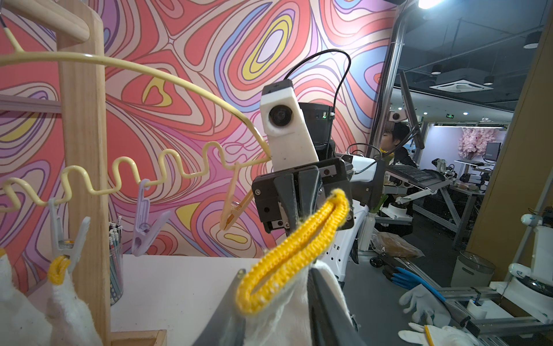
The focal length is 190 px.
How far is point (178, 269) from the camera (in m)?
0.64
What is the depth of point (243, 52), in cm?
63.8
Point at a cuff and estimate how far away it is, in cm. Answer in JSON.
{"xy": [287, 248], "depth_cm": 8.8}
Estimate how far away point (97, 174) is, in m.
0.29
